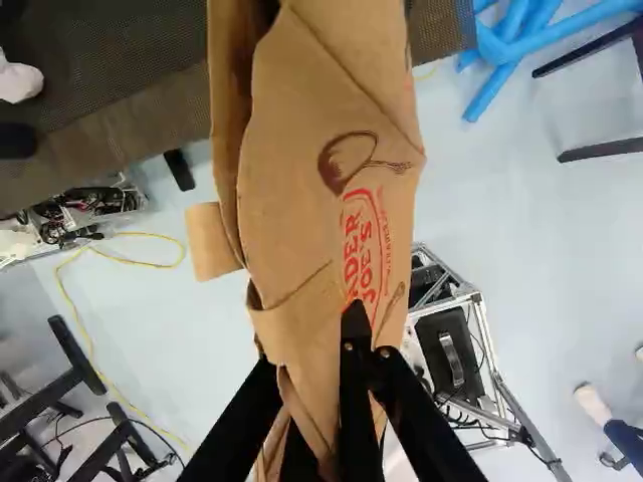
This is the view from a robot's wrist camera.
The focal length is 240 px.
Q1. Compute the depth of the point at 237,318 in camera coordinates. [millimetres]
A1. Its depth is about 1311 mm.

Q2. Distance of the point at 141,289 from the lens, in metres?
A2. The depth is 1.306 m.

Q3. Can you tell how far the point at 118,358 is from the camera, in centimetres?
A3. Looks like 145.6 cm.

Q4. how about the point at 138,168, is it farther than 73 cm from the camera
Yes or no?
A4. Yes

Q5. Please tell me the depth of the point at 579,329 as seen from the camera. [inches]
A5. Close to 46.2 in.

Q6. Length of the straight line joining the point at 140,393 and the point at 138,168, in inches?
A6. That's roughly 55.0 in.

